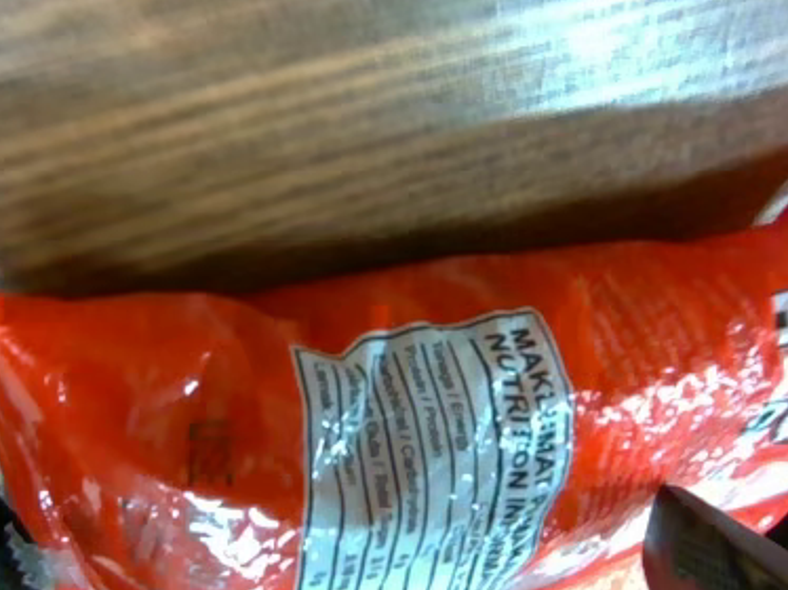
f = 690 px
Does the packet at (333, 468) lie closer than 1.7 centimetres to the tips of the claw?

no

